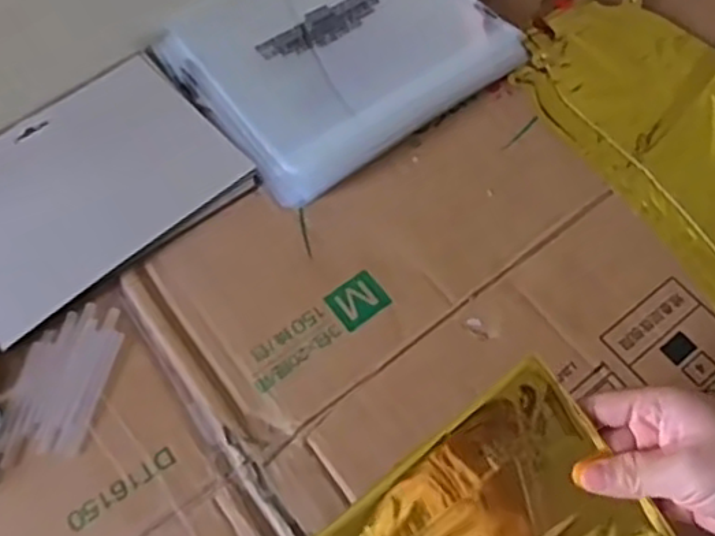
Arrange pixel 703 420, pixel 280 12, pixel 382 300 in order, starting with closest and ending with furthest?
pixel 703 420 → pixel 382 300 → pixel 280 12

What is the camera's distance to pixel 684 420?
363 millimetres

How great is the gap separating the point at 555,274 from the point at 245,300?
8.07 inches

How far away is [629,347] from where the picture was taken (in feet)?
1.617

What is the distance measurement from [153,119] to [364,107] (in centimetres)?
16.2

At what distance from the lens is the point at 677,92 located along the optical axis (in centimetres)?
56.5

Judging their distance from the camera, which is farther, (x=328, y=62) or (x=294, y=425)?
(x=328, y=62)

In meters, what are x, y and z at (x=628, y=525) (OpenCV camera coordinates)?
(0.131, 0.125, 0.385)

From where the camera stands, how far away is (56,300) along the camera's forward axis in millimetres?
610

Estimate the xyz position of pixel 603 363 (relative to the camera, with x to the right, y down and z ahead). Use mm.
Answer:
(152, 59, 492)

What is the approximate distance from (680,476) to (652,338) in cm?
15.2

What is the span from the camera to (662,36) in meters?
0.602

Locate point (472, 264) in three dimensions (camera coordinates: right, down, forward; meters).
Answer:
(0.077, -0.002, 0.541)

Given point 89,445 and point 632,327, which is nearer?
point 632,327

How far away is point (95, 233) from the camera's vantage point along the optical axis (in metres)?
0.635

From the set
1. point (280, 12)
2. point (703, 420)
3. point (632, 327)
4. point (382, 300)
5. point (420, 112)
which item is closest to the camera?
point (703, 420)

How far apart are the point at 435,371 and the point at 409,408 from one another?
0.027 meters

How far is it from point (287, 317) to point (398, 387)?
3.57 inches

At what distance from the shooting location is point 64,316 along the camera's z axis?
23.67 inches

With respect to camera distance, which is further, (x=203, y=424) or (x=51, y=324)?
(x=51, y=324)

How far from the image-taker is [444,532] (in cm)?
39.2

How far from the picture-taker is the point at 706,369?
474 mm

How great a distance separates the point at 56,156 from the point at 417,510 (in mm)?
424
